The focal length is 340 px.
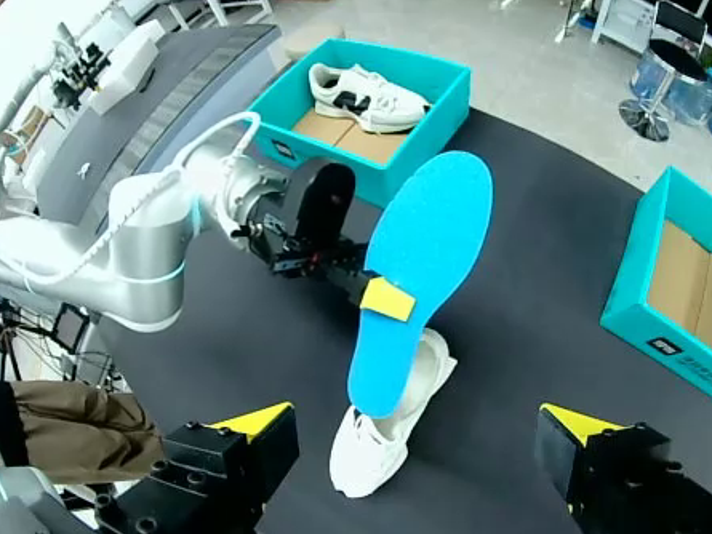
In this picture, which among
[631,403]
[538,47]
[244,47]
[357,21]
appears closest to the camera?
[631,403]

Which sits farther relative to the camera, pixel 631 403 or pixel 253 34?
pixel 253 34

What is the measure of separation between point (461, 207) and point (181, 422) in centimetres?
68.0

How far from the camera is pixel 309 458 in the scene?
504mm

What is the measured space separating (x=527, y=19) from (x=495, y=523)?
10.040 ft

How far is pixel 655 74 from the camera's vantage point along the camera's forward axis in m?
1.155

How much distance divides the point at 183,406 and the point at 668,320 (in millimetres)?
876

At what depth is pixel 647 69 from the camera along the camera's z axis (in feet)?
3.925

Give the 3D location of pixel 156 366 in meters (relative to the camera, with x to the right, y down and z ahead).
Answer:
(-0.468, 0.213, 0.648)

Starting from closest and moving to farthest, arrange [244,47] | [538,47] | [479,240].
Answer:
[479,240] < [244,47] < [538,47]

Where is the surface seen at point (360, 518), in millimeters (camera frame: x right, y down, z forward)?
(-12, 415, 446)

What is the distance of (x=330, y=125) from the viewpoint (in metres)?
0.735

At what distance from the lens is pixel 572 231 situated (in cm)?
52.0

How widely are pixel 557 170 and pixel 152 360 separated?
3.179ft

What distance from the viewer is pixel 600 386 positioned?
418 mm

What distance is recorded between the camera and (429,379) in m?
0.431

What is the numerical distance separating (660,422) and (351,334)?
0.586 meters

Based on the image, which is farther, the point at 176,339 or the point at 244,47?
the point at 244,47

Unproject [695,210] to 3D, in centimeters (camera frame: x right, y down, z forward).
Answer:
(63.1, -12.7, 38.7)

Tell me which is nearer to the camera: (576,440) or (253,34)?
(576,440)

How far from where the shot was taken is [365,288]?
0.275 meters

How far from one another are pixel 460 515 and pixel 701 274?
0.670 m

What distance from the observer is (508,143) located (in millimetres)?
616
